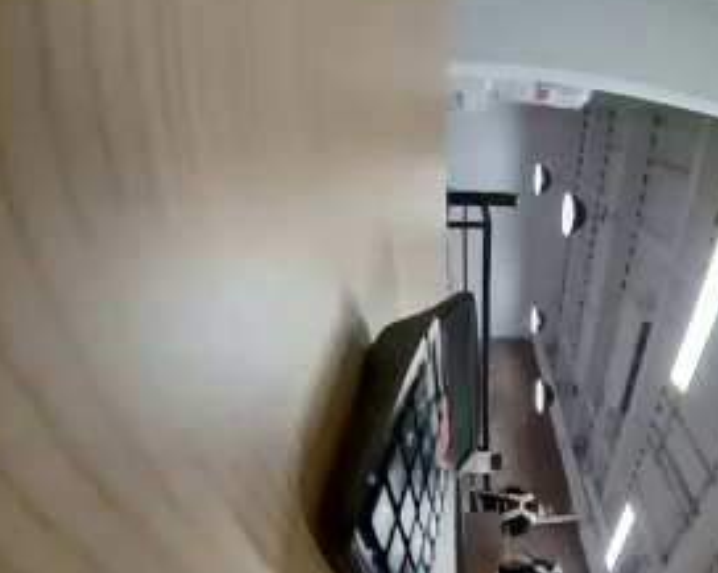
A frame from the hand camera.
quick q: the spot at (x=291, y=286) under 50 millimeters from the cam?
No.
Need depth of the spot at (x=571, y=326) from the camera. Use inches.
176.8 inches.
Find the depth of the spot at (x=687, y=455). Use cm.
253.1 centimeters.
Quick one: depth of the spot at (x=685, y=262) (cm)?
277.1 centimeters.
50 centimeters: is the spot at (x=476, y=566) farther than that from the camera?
Yes.
